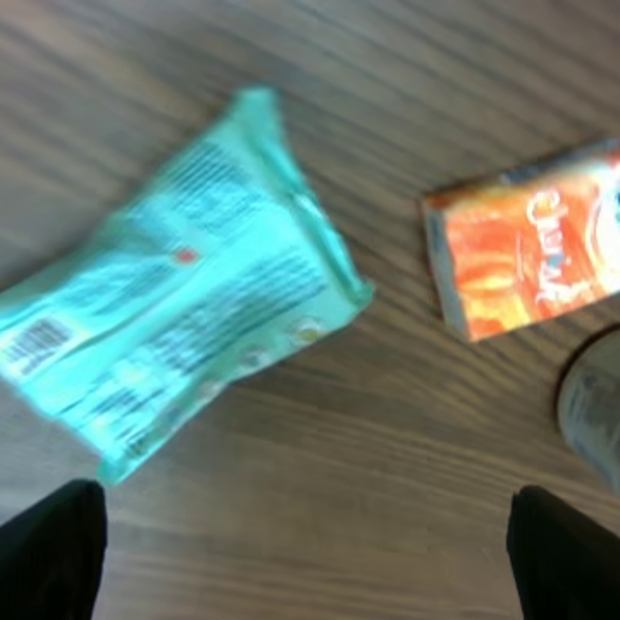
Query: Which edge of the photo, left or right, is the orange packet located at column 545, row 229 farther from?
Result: Left
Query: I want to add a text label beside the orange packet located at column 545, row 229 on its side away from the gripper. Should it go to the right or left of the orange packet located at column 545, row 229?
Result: Right
